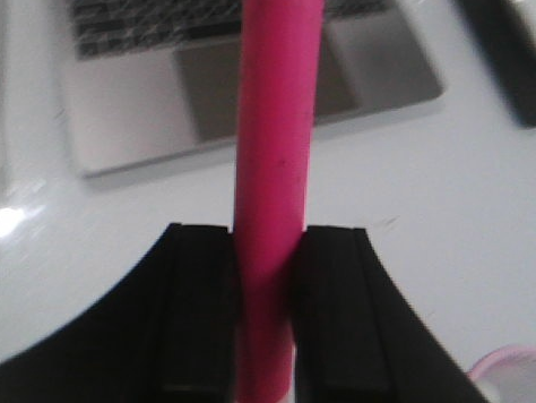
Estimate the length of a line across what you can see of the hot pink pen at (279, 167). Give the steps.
Physical size ≈ 1.3 cm
Endpoints: (236, 164), (306, 169)
Size in pixels = √((306 − 236)² + (169 − 164)²) = 70 px
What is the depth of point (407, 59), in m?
0.486
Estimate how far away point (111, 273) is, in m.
0.356
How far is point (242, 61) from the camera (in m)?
0.099
